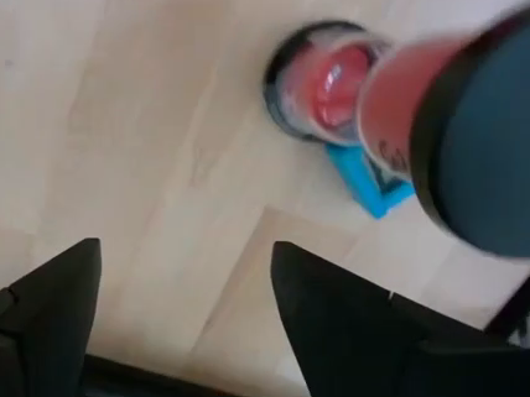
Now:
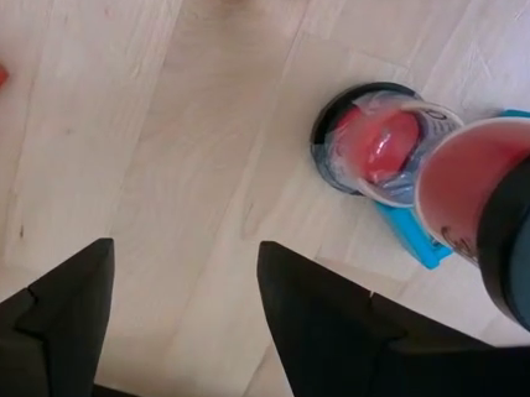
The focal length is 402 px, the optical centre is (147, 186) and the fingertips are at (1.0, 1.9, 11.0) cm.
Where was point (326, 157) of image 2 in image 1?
[277, 97]
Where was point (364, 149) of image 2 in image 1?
[314, 84]
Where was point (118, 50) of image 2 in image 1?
out of view
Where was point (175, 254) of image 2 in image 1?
[122, 201]
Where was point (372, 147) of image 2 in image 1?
[322, 83]
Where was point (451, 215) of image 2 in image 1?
[387, 129]
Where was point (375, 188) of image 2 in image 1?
[325, 127]
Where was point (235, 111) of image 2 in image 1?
[187, 46]
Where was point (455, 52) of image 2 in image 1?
out of view
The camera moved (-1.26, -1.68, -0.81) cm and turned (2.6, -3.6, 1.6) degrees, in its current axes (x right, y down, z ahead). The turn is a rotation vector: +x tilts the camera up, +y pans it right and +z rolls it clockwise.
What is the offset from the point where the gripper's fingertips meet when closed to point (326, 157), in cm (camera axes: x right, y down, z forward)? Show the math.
Same point in image 1: (277, 97)
Lens distortion: small
Corrected for the turn = (277, 97) rotated by (-2.6, 3.6, -1.6) degrees = (302, 110)
Parallax in y = 110 - 157 = -47 px
Pixels from centre = 110 - 186 = -76 px
Depth = (focal length * move down - pixels from centre * move ahead) / parallax = (402 * (-1.68) - (-76) * (-0.81)) / (-47) = (-675.36 - 61.56) / (-47) = -736.92 / (-47) = 15.7 cm
Right of the camera = (x - centre x) * depth / focal length = (326 - 147) * 15.7 / 402 = 7.0 cm
Down from the camera = (y - centre y) * depth / focal length = (157 - 186) * 15.7 / 402 = -1.1 cm
From the fingertips = (right, down, depth) - fingertips = (7.0, -1.1, 15.7) - (1.0, 1.9, 11.0) = (6.0, -3.0, 4.7) cm
Is that point where the fingertips would close? no
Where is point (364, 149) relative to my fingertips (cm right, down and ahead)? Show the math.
Same point in image 1: (314, 84)
Lens distortion: small
Corrected for the turn = (314, 84) rotated by (-2.6, 3.6, -1.6) degrees = (340, 96)
Parallax in y = 96 - 149 = -53 px
Pixels from centre = 96 - 186 = -90 px
Depth = (focal length * move down - pixels from centre * move ahead) / parallax = (402 * (-1.68) - (-90) * (-0.81)) / (-53) = (-675.36 - 72.9) / (-53) = -748.26 / (-53) = 14.1 cm
Right of the camera = (x - centre x) * depth / focal length = (364 - 147) * 14.1 / 402 = 7.6 cm
Down from the camera = (y - centre y) * depth / focal length = (149 - 186) * 14.1 / 402 = -1.3 cm
From the fingertips = (right, down, depth) - fingertips = (7.6, -1.3, 14.1) - (1.0, 1.9, 11.0) = (6.6, -3.2, 3.1) cm
Is that point where the fingertips would close? no
